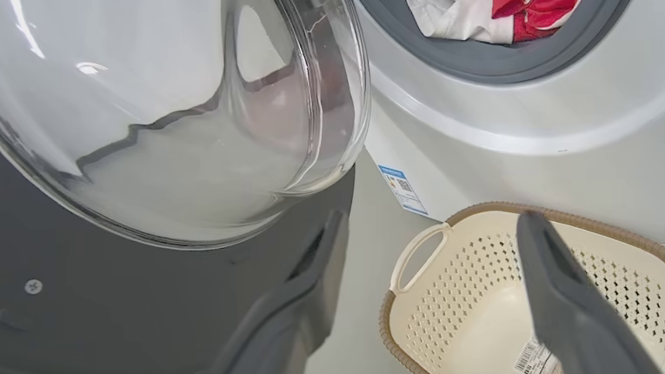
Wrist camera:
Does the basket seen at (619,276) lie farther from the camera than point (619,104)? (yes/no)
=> yes
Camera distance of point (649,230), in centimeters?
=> Approximately 35.7 centimeters.
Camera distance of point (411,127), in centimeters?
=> 54.0 centimeters, roughly.
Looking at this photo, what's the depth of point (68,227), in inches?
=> About 9.6 inches from the camera.
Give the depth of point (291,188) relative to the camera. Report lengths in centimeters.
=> Its depth is about 29.8 centimeters.
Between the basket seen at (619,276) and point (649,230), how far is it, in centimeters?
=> Approximately 7.3 centimeters.
